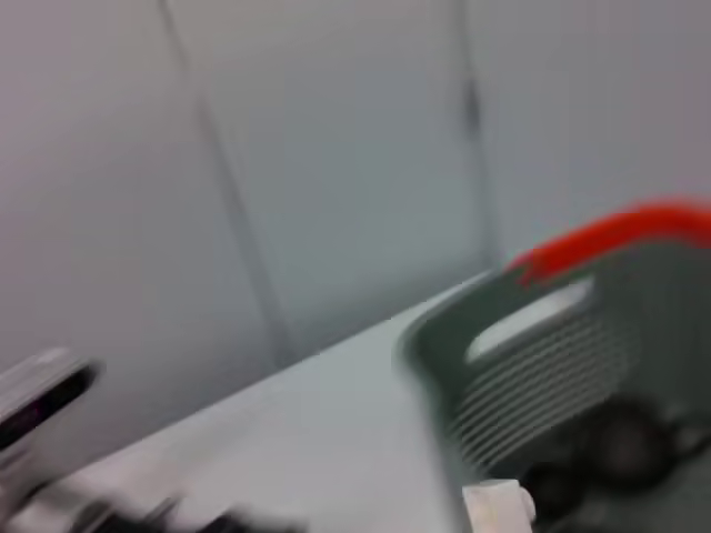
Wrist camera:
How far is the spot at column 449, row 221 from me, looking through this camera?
about 92.1 cm
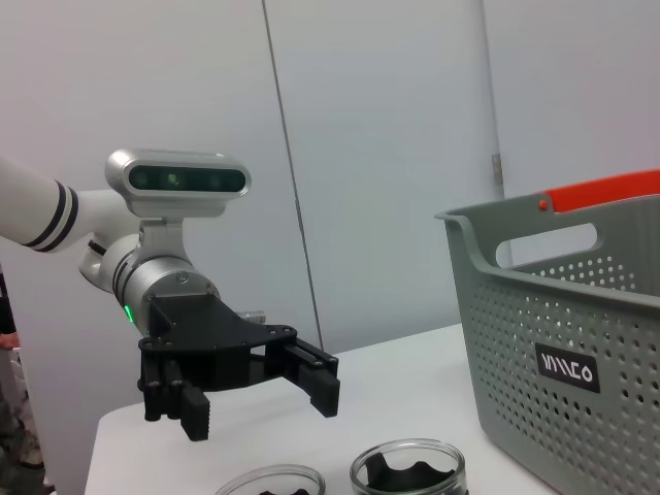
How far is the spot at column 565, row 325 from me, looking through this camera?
about 37.9 cm
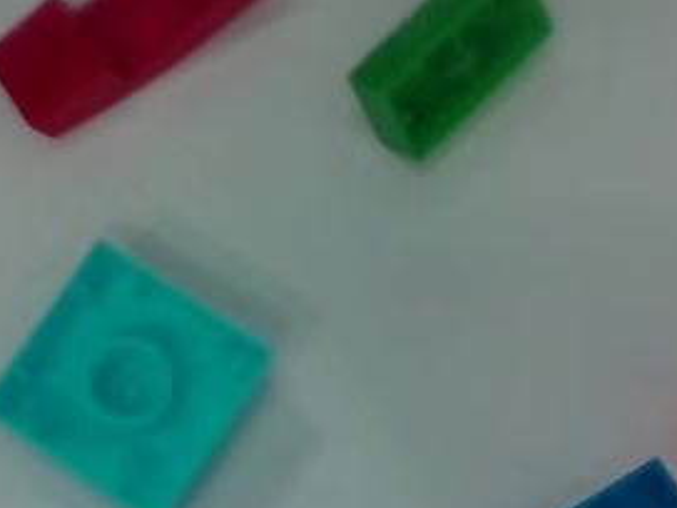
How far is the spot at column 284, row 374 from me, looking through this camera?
about 23.0 cm
